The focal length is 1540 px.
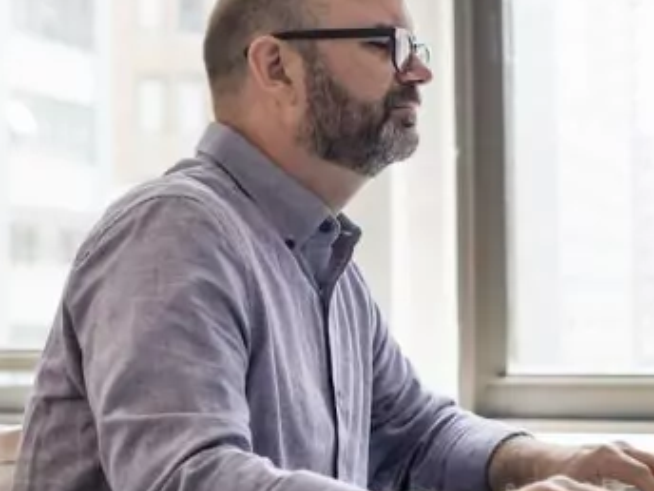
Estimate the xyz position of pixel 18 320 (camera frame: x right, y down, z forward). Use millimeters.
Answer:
(-547, 134, 2691)

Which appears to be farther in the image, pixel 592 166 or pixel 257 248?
pixel 592 166

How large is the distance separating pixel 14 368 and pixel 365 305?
102 centimetres

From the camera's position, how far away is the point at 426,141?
8.31 ft

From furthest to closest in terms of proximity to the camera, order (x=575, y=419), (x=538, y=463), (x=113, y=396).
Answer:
(x=575, y=419) > (x=538, y=463) > (x=113, y=396)

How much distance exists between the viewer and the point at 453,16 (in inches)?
103

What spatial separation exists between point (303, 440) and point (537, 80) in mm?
1319

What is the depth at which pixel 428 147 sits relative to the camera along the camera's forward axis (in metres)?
2.53

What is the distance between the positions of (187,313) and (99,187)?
4.77ft

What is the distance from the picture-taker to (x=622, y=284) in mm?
2652

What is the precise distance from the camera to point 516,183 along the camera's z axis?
2.67 metres

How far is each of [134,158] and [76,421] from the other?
4.41 ft

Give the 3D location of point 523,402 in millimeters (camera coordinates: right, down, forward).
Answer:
(324, 260, 2593)

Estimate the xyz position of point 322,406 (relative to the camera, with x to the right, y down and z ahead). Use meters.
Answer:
(-0.01, 0.16, 1.57)

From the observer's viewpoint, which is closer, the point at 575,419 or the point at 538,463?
the point at 538,463

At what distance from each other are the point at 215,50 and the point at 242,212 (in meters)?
0.27

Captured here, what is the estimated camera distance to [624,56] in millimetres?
2669

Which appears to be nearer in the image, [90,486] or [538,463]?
[90,486]

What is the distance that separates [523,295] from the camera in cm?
266

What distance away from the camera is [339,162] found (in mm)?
1736

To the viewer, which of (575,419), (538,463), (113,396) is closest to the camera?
(113,396)

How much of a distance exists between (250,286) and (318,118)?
335mm

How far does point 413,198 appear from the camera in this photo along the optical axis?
8.30 feet
